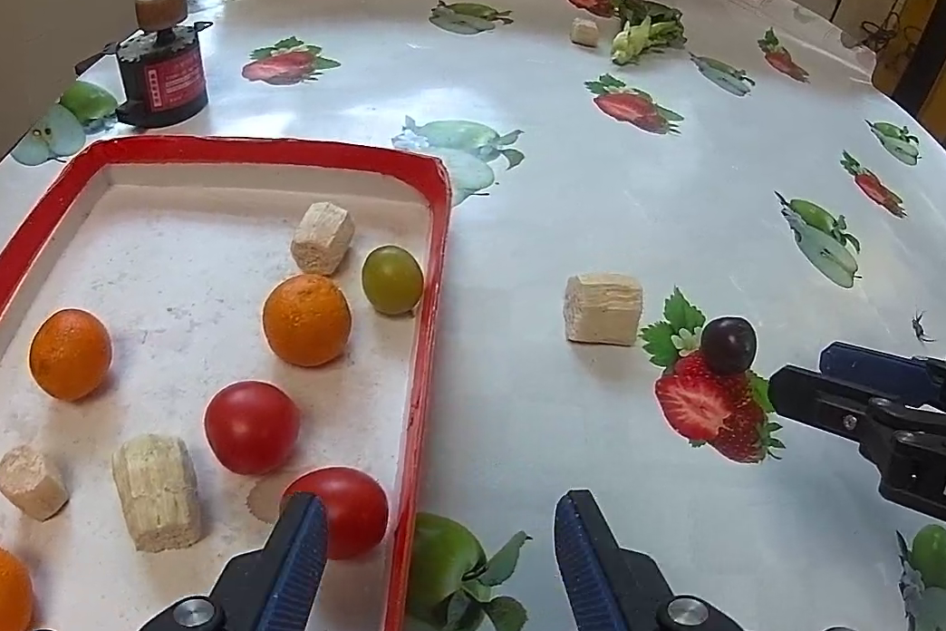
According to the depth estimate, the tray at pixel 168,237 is twenty-five centimetres from the camera.
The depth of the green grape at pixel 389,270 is twenty-two centimetres.
